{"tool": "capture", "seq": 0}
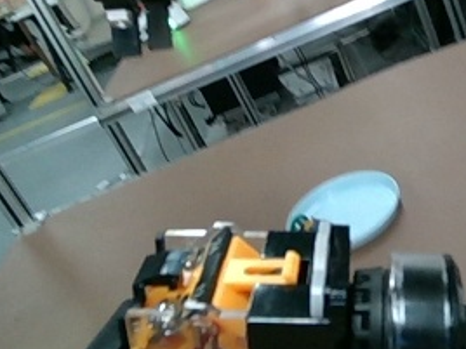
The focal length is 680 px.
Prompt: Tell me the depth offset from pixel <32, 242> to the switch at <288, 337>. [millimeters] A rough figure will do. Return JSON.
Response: {"answer_mm": -1392}

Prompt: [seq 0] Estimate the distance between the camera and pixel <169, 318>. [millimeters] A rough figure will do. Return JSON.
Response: {"answer_mm": 137}

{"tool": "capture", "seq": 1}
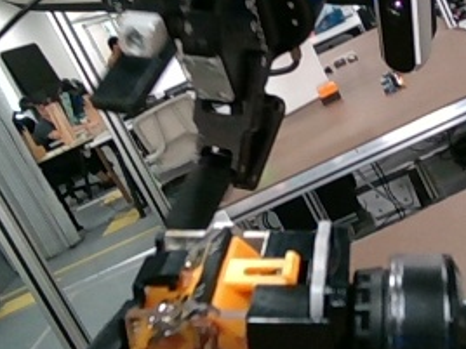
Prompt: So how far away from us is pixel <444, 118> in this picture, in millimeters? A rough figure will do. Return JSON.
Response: {"answer_mm": 1837}

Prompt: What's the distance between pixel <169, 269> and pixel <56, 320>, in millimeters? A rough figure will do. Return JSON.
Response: {"answer_mm": 1345}

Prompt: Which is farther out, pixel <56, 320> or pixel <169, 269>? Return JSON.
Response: {"answer": "pixel <56, 320>"}

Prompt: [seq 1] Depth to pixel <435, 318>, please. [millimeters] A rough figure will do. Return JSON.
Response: {"answer_mm": 130}

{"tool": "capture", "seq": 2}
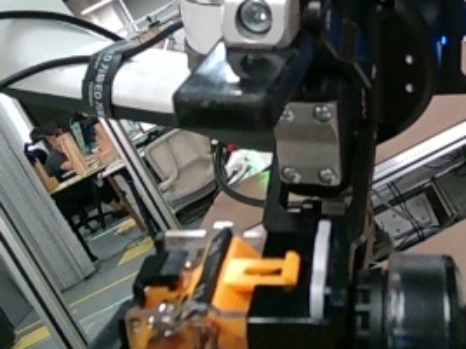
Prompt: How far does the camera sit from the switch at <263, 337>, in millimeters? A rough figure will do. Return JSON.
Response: {"answer_mm": 128}

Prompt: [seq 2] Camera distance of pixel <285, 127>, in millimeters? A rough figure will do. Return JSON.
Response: {"answer_mm": 240}

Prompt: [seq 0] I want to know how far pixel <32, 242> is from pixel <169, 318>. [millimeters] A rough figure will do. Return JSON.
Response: {"answer_mm": 1446}

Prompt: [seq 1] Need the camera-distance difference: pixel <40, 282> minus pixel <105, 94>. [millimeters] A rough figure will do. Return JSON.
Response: {"answer_mm": 1054}

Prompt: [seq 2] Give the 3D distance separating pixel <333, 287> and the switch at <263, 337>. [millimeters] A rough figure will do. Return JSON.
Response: {"answer_mm": 16}

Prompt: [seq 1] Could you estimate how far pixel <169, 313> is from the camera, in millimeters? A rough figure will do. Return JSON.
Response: {"answer_mm": 138}

